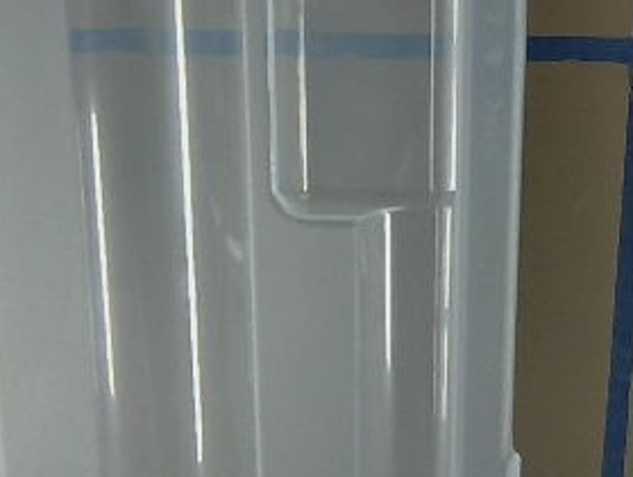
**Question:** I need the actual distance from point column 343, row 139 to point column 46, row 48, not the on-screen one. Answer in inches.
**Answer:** 4.8 inches

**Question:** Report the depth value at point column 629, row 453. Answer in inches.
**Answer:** 18.3 inches

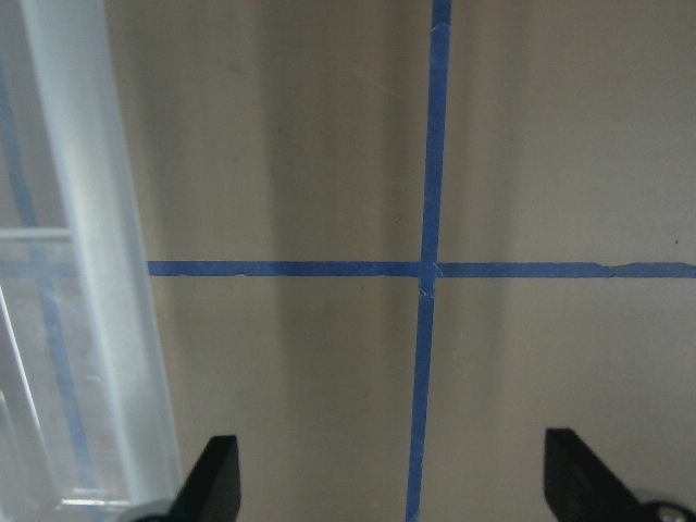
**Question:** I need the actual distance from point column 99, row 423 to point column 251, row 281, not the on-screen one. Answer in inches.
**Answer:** 6.2 inches

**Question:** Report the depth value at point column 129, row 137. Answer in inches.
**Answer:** 11.3 inches

